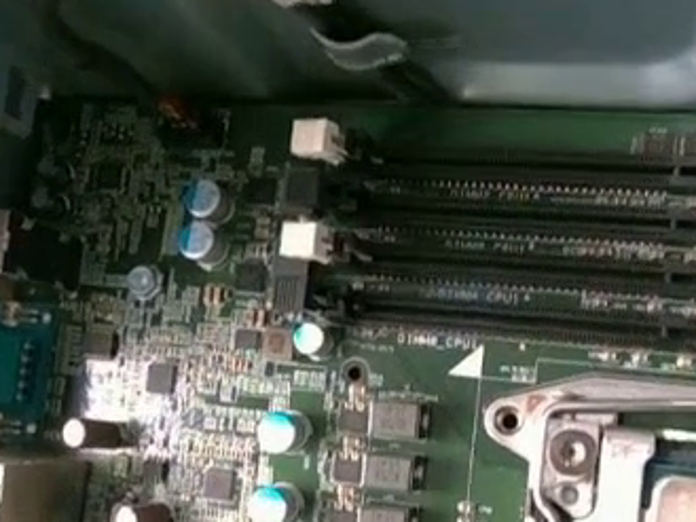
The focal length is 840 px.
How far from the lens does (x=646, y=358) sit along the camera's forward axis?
0.509 ft

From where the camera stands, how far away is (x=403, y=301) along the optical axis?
17.0cm

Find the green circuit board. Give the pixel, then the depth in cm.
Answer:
[424, 478], 16.2 cm

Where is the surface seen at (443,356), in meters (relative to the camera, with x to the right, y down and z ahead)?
(0.019, 0.019, 0.166)

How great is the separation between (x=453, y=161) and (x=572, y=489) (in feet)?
0.227

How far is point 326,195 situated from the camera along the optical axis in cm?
16.5

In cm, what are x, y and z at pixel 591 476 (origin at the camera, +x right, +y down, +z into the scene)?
(4.5, 4.0, 14.9)

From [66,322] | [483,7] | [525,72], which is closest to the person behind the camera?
[483,7]

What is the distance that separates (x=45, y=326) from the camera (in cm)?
19.1

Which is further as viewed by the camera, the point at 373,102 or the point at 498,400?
the point at 373,102

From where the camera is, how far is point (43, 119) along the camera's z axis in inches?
7.88

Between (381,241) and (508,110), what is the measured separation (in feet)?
0.121

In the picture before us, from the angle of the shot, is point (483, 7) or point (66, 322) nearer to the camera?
point (483, 7)

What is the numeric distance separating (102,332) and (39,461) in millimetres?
33

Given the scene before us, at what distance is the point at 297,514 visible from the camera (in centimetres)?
16.6

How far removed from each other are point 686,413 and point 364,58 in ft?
0.293

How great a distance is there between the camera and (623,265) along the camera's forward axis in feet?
0.521

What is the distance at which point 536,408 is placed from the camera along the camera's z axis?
158mm
